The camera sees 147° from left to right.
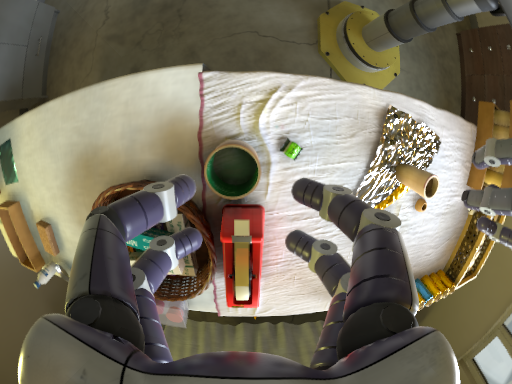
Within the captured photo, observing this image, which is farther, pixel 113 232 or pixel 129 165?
pixel 129 165

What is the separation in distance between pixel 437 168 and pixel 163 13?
1.449m

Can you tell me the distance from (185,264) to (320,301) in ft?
1.242

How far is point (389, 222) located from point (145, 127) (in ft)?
1.217

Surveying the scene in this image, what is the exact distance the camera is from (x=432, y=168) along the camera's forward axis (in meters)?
0.354

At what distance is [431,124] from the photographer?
0.315 meters

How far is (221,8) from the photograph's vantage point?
0.765 meters

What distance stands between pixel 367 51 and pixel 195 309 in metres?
1.314

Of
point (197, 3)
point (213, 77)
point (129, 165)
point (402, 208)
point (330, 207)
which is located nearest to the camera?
point (330, 207)

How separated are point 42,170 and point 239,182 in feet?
1.800

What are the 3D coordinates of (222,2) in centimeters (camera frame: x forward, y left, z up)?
(74.9, 18.7, 105.8)

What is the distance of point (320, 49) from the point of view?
83.9 cm

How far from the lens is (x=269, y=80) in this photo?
290 mm

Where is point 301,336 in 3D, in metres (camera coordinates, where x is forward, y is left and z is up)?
(1.114, -0.316, -1.004)

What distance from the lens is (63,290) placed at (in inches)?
48.91

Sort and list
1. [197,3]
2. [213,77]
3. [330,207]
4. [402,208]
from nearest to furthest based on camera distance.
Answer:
[330,207] → [213,77] → [402,208] → [197,3]

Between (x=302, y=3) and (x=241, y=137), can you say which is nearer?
(x=241, y=137)

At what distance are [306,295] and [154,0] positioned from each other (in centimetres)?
162.9

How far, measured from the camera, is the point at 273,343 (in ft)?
3.512

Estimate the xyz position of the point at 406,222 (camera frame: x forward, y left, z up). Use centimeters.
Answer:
(40.4, -38.2, -7.7)

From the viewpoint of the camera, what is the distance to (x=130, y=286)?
2.50 inches

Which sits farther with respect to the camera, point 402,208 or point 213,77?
point 402,208

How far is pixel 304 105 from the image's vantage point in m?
0.306
